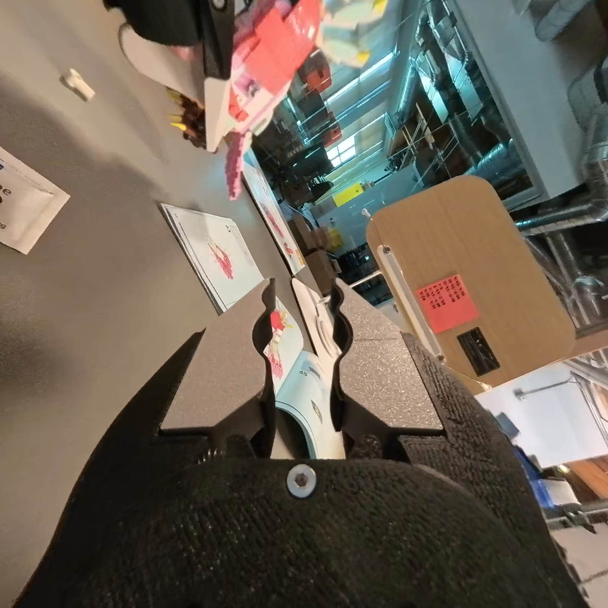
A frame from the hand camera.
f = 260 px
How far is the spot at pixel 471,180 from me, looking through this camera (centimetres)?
44.3 centimetres from the camera.
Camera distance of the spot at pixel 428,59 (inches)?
That's 135.0 inches.
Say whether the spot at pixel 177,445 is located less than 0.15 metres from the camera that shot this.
yes
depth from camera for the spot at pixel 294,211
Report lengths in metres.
The depth is 4.135 metres.
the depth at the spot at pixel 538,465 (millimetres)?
About 1770 millimetres from the camera.
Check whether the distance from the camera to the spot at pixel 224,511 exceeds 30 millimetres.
yes
